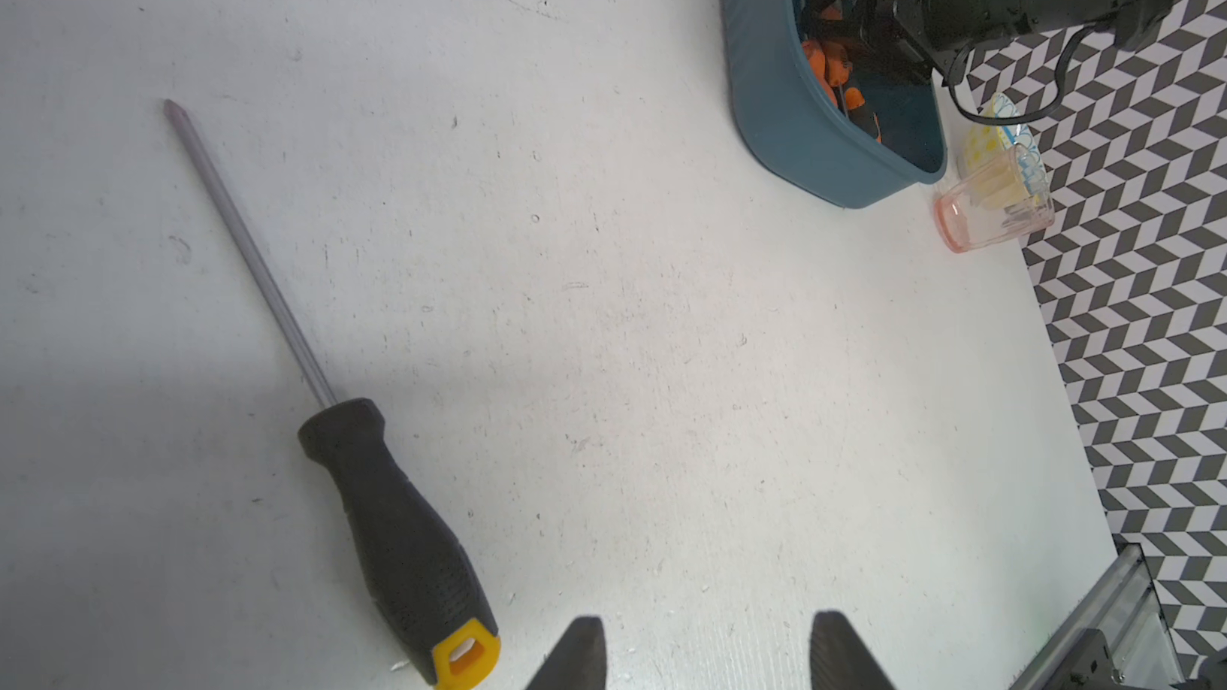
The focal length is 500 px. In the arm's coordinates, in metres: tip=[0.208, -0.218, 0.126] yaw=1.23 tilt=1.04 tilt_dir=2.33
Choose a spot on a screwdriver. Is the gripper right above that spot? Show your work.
Screwdriver: at (428, 597)
Spot straight below the gripper: (485, 590)
Error right in the image ≈ -0.023 m
Error up in the image ≈ 0.000 m
Image right, in the arm's axes = (cos(yaw), sin(yaw)) = (cos(1.23), sin(1.23)) = (0.334, 0.942)
Image up, in the arm's axes = (-sin(yaw), cos(yaw)) = (-0.942, 0.334)
Move = error right · image right + error up · image up = -0.023 · (0.334, 0.942) + 0.000 · (-0.942, 0.334) = (-0.008, -0.022) m
Target = tip + move = (0.208, -0.218) + (-0.008, -0.022) = (0.200, -0.240) m
Distance to move = √((-0.008)² + (-0.022)²) = 0.023 m
Lined up (within 0.02 m)? 0.023 ≥ 0.02, so no
